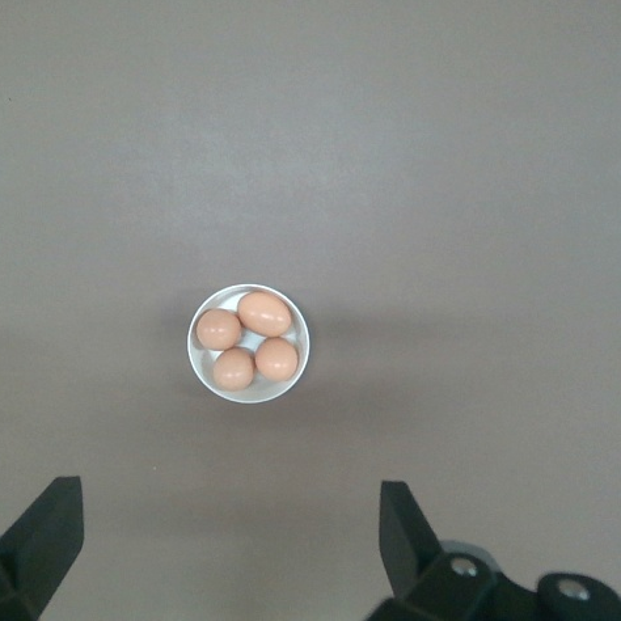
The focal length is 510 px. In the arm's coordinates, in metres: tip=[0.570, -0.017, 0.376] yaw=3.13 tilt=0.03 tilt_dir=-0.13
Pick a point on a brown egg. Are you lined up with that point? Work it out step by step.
Brown egg: pixel (263, 313)
Where the gripper would land: (264, 330)
Error right in the picture ≈ 0.000 m
Error up in the picture ≈ 0.017 m
Picture right, in the arm's axes = (cos(yaw), sin(yaw)) = (cos(3.13), sin(3.13)) = (-1.000, 0.012)
Picture up, in the arm's axes = (-sin(yaw), cos(yaw)) = (-0.012, -1.000)
Move = error right * picture right + error up * picture up = 0.000 * (-1.000, 0.012) + 0.017 * (-0.012, -1.000) = (0.000, -0.017) m
New position = tip + move = (0.570, -0.017) + (0.000, -0.017) = (0.570, -0.034) m
Distance to move = sqrt(0.000^2 + (-0.017)^2) = 0.017 m
Lined up (within 0.02 m)? 0.017 < 0.02, so yes
